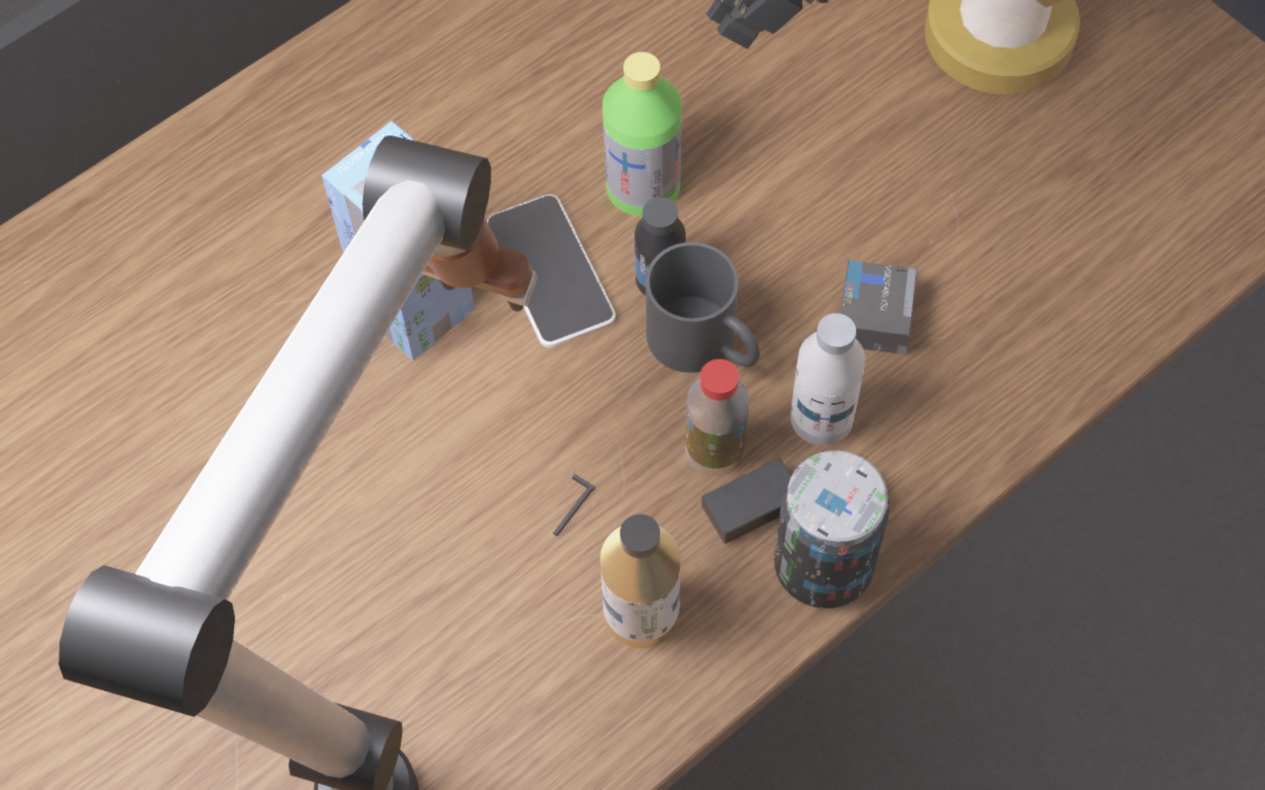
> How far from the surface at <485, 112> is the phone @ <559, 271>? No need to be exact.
About 0.2 m apart.
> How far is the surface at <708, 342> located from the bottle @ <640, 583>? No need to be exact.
I get 0.3 m.
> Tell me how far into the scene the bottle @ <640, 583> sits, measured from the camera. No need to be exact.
1.4 m from the camera.
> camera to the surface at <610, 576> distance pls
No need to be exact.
Somewhere near 1.4 m.
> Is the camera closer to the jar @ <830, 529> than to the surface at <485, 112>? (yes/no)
Yes
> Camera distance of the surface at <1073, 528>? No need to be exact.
Roughly 2.5 m from the viewpoint.
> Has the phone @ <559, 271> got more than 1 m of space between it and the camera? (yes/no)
Yes
